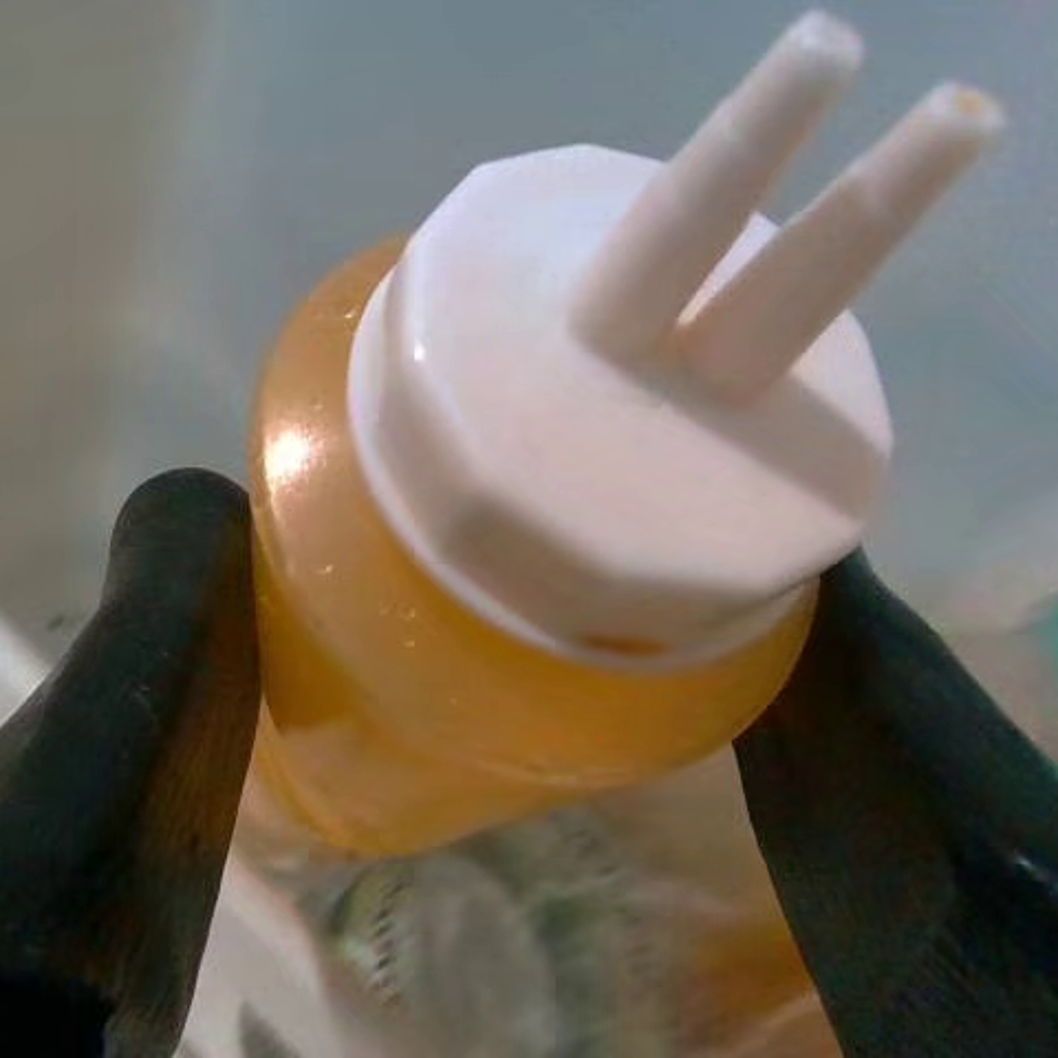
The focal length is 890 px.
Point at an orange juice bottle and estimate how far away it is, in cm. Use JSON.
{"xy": [574, 428], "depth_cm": 5.8}
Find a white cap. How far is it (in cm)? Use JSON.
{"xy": [622, 419], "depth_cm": 5.9}
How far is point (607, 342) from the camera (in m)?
0.06
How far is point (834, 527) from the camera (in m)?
0.06
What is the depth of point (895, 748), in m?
0.07
